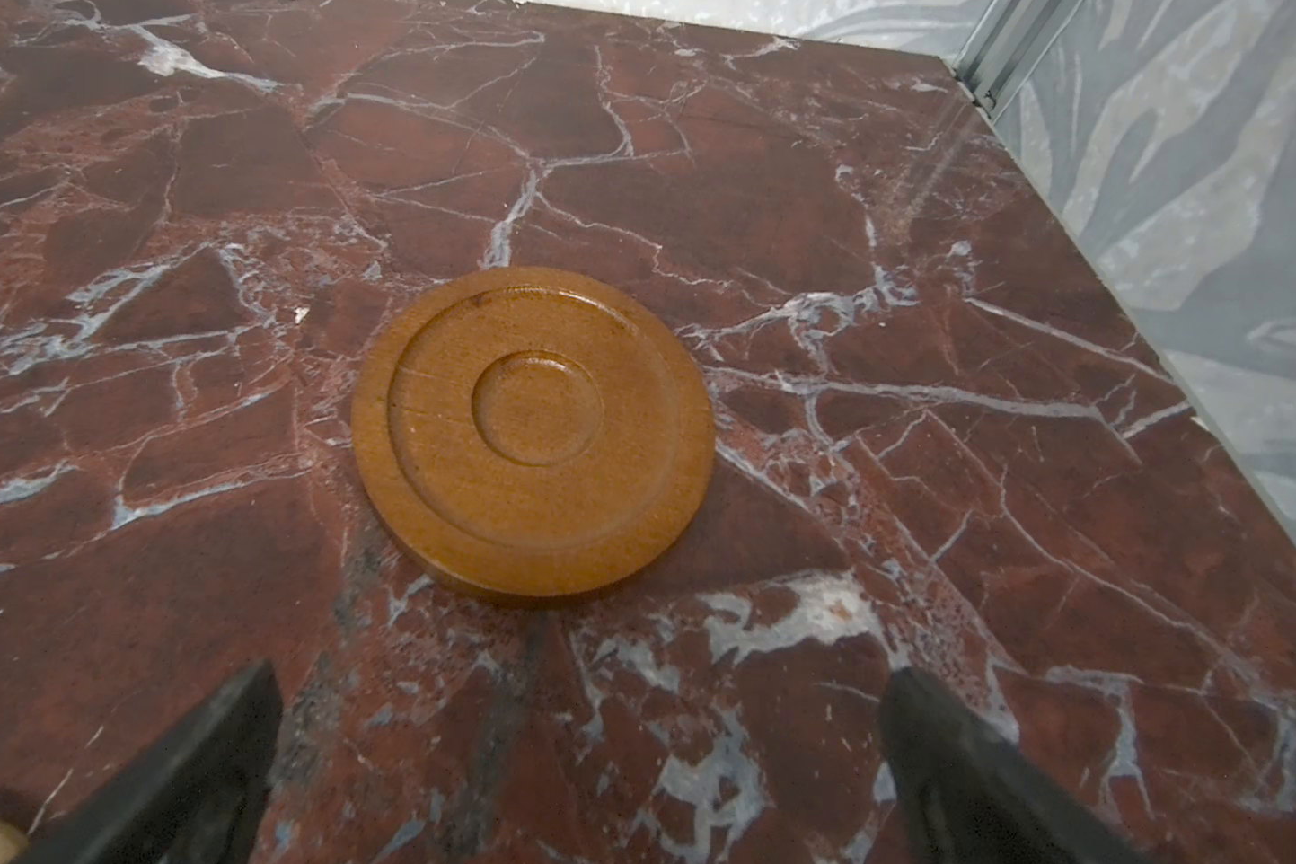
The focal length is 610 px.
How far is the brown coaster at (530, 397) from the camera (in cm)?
17.9
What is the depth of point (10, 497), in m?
0.159
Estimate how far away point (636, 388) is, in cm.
19.6
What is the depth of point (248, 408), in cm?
18.4
